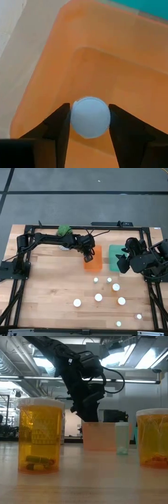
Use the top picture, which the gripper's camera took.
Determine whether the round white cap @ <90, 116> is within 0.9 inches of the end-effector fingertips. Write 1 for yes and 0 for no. 1
